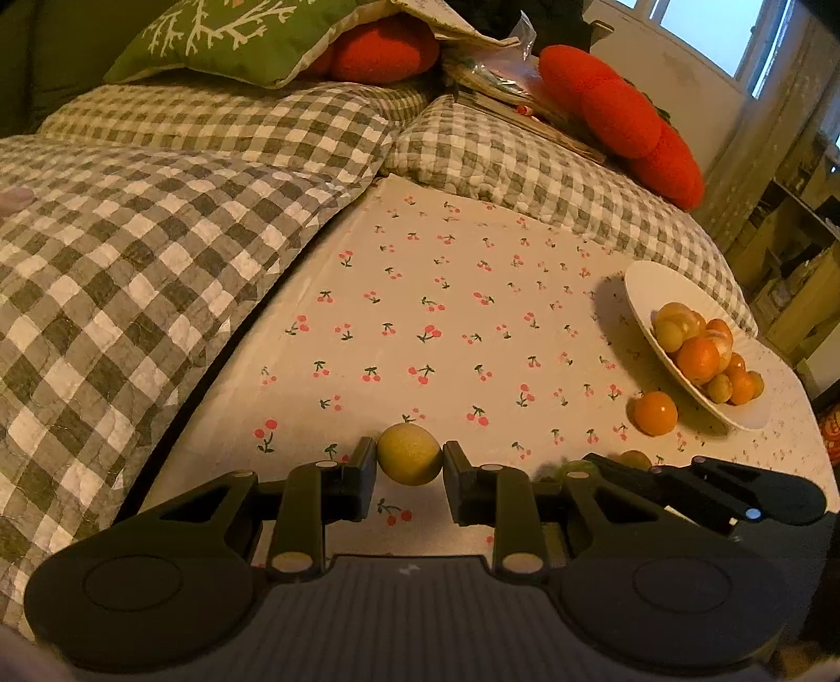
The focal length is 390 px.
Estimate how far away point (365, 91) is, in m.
0.386
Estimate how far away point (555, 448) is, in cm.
22.3
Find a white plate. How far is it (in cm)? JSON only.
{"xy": [654, 285], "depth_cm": 33.9}
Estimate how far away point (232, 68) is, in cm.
29.1
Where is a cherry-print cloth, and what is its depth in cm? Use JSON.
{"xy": [471, 320], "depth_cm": 27.7}
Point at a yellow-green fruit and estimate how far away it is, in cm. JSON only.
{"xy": [409, 455], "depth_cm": 14.4}
